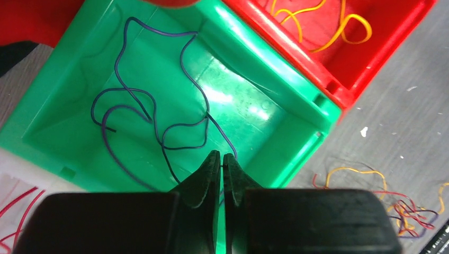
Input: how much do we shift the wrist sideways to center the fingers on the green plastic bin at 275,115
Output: Roughly 4.9 centimeters right for the green plastic bin at 275,115.
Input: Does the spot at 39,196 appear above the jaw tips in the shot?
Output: No.
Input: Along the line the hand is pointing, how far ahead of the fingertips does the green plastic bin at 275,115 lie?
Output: The green plastic bin at 275,115 is 6.3 centimeters ahead.
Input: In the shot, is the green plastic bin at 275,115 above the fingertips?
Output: Yes.
